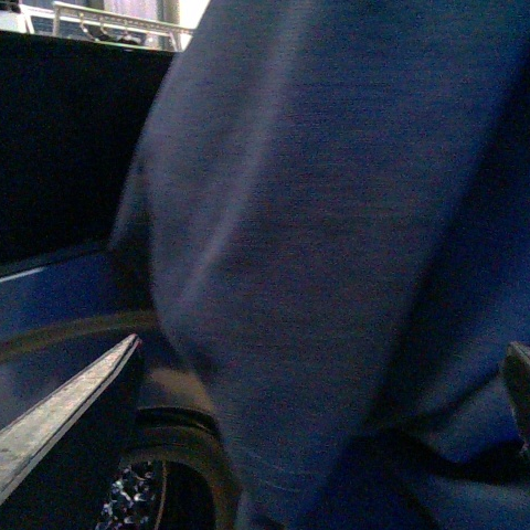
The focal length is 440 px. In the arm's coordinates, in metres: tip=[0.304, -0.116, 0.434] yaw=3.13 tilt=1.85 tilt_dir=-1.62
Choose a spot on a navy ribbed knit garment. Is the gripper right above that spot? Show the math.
Navy ribbed knit garment: at (364, 221)
Where the gripper would land: (321, 351)
Gap right in the image ≈ 0.010 m
Gap up in the image ≈ -0.003 m
Image right, in the arm's axes = (cos(yaw), sin(yaw)) = (cos(3.13), sin(3.13)) = (-1.000, 0.012)
Image up, in the arm's axes = (-sin(yaw), cos(yaw)) = (-0.012, -1.000)
Move = gap right × image right + gap up × image up = 0.010 × (-1.000, 0.012) + (-0.003) × (-0.012, -1.000) = (-0.010, 0.003) m
Target = tip + move = (0.304, -0.116) + (-0.010, 0.003) = (0.294, -0.113) m
Distance to move = √((-0.010)² + 0.003²) = 0.010 m
Lined up (within 0.02 m)? 0.010 < 0.02, so yes
